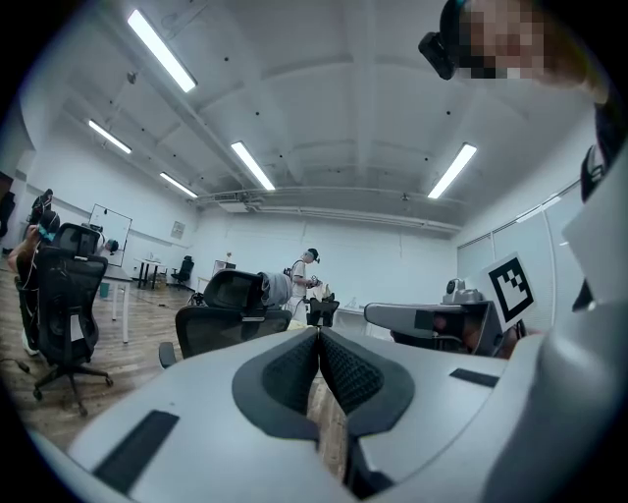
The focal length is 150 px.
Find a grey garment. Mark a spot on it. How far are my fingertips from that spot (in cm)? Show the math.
Where the fingertips would meet: pixel (325, 320), depth: about 11.0 cm
Grey garment: pixel (276, 285), depth: about 52.7 cm
Ahead = object depth - fingertip depth = 52.7 - 11.0 = 41.7 cm
Right of the fingertips: about -15.1 cm
Down from the fingertips: about 6.7 cm
Total distance = sqrt(ahead^2 + right^2 + down^2) = sqrt(41.7^2 + (-15.1)^2 + 6.7^2) = 44.9 cm
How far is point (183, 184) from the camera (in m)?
3.575
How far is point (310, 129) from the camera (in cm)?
244.8
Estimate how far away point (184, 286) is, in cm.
451.2
